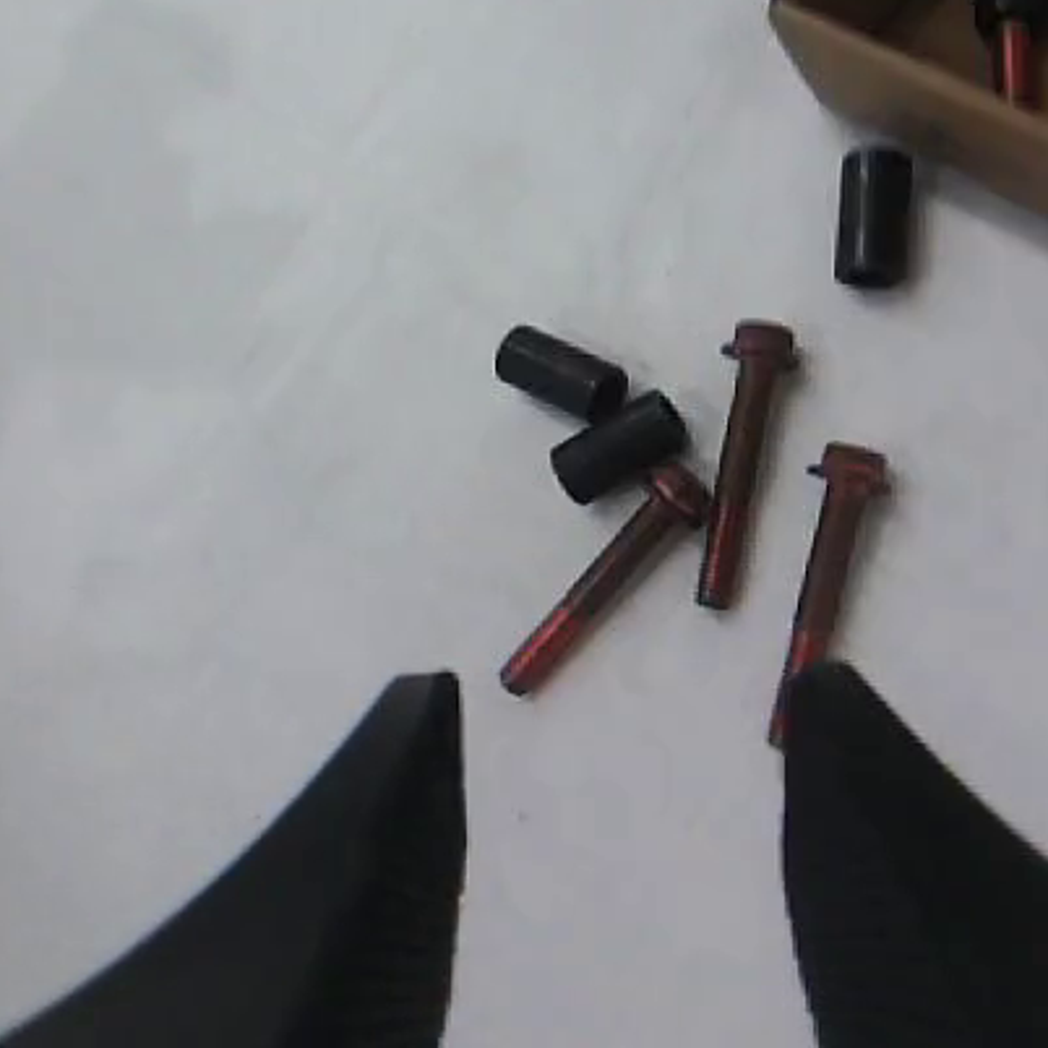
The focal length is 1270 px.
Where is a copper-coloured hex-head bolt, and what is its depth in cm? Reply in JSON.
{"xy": [679, 501], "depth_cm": 31.8}
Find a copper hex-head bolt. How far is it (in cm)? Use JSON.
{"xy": [858, 473], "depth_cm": 30.3}
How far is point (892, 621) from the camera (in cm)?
30.5
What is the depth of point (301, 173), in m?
0.42
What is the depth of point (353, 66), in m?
0.42
